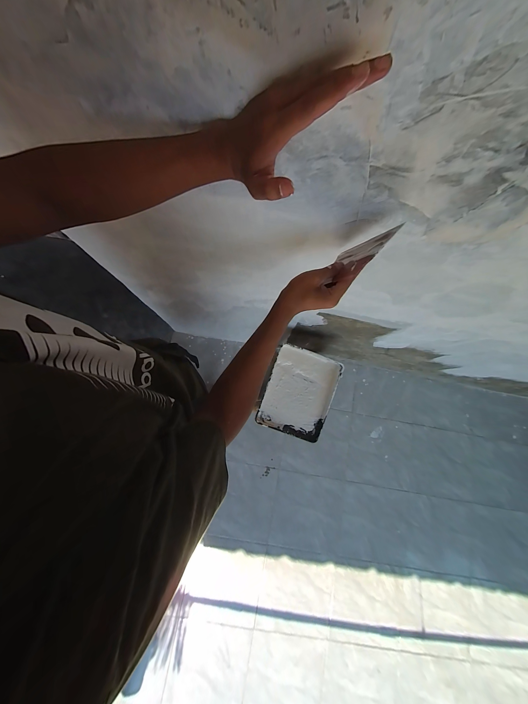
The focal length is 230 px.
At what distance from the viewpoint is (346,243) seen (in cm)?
43.8

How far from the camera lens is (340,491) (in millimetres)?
1316

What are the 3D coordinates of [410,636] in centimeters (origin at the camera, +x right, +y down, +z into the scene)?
(72.2, 139.6, 113.9)

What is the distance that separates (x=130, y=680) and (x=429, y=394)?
214.1cm

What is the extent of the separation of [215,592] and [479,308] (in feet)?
5.411

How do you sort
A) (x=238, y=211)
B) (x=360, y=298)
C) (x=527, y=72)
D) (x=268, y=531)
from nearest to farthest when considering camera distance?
1. (x=527, y=72)
2. (x=238, y=211)
3. (x=360, y=298)
4. (x=268, y=531)

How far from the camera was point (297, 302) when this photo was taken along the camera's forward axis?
373 millimetres

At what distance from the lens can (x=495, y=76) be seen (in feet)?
0.668

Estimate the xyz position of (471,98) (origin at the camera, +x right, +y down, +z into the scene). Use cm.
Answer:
(19.6, -24.0, 22.0)

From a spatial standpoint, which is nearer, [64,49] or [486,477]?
[64,49]

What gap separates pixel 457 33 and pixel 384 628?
1.919m

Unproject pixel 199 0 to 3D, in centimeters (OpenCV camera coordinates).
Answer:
(-5.4, -29.3, 19.3)

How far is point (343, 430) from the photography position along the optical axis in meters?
1.397

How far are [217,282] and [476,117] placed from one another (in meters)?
0.603

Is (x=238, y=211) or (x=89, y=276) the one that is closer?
(x=238, y=211)

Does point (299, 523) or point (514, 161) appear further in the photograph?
point (299, 523)

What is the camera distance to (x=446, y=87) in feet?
0.708

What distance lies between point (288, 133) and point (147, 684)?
6.793 feet

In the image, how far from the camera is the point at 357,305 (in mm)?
710

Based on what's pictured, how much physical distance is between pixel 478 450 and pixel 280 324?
67.91 inches

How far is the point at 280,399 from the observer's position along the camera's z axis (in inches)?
38.57

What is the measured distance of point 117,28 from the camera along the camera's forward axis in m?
0.218

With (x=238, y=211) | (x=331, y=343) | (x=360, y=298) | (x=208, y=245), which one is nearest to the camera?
(x=238, y=211)
